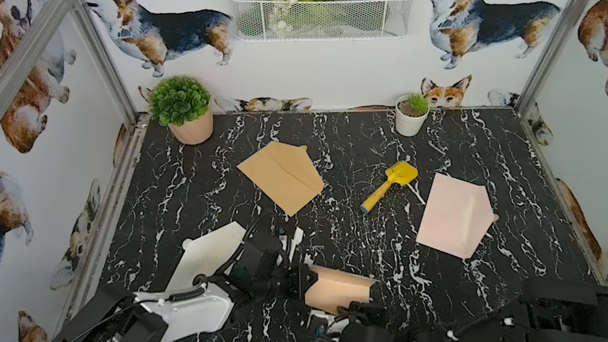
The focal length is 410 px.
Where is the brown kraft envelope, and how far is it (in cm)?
(287, 172), 109.1 cm
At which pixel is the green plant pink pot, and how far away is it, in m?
(182, 105), 1.038 m
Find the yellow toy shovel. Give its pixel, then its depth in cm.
(402, 173), 108.9 cm
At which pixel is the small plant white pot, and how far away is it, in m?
(412, 108), 1.125 m
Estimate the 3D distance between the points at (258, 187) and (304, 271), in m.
0.33
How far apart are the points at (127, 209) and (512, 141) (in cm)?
106.1
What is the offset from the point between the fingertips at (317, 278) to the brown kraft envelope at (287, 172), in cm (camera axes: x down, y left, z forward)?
-21.2, 7.7, 21.4
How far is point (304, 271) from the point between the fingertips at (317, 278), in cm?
10.3
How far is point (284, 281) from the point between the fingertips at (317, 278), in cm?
12.1
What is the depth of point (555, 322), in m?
0.50
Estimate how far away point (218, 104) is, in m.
1.26
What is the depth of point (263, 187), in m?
1.06
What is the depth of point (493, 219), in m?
0.96
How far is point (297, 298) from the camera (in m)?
0.78
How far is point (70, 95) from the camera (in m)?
0.94
